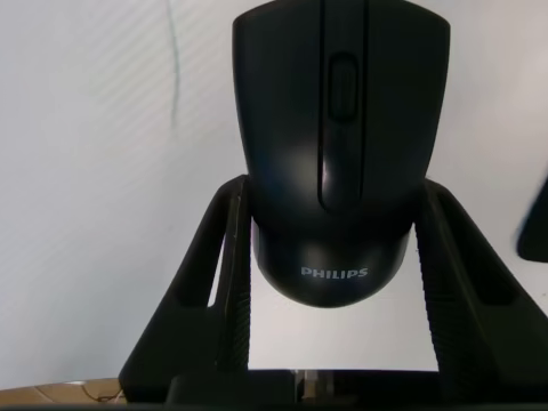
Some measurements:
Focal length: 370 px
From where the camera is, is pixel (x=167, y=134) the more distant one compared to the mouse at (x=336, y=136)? Yes.
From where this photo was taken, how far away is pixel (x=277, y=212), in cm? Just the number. 10.7
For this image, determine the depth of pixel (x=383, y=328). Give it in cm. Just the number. 26.0
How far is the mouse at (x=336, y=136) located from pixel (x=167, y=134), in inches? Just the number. 4.8
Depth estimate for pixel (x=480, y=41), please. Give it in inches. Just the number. 6.6
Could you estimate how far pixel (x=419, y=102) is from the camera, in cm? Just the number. 9.3
